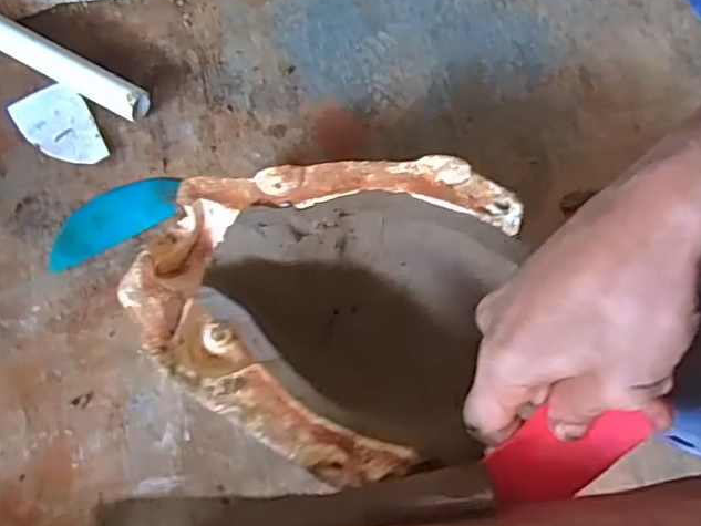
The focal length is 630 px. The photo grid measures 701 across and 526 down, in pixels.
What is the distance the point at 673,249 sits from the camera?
26.4cm

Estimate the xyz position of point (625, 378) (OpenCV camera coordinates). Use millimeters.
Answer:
(112, 46, 275)

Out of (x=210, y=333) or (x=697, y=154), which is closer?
(x=697, y=154)

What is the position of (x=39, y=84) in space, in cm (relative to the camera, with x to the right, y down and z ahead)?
(-25.0, -14.3, 48.3)

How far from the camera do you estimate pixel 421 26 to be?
1.710 feet

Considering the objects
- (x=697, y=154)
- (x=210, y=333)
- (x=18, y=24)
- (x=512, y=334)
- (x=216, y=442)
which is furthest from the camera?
(x=18, y=24)

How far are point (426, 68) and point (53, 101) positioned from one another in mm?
301

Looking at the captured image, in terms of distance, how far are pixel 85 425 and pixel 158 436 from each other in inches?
1.98

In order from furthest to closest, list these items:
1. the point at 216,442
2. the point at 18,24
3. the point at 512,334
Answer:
1. the point at 18,24
2. the point at 216,442
3. the point at 512,334

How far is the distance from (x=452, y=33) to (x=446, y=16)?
0.056ft

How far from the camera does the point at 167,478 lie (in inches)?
16.60

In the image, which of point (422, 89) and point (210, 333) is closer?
point (210, 333)

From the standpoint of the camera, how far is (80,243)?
1.486 ft

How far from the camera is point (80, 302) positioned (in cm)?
44.7

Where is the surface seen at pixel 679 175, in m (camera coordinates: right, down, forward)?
(0.130, -0.035, 0.261)

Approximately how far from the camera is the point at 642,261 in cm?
26.6

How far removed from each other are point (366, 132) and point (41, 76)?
0.865 feet

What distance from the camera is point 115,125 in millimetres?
480

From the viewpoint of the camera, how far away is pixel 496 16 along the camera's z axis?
0.529 metres

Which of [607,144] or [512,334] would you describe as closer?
[512,334]

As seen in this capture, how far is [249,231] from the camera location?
1.318 feet

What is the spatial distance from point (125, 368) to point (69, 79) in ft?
0.755

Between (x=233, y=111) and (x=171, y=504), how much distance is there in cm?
30.8
